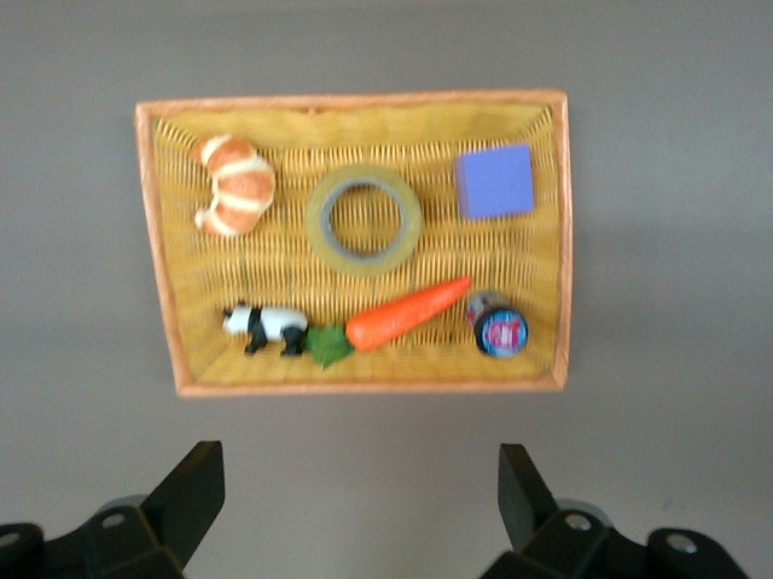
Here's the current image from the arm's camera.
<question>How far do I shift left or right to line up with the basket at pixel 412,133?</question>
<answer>0.032 meters to the right, roughly.</answer>
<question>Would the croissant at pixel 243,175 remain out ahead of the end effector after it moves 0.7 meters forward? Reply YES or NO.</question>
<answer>NO</answer>
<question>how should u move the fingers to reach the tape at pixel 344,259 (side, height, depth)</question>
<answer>0.035 meters to the left, 0.070 meters up and 0.301 meters forward, relative to the hand.</answer>
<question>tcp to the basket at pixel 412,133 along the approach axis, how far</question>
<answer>Roughly 0.319 meters ahead of the tips.</answer>
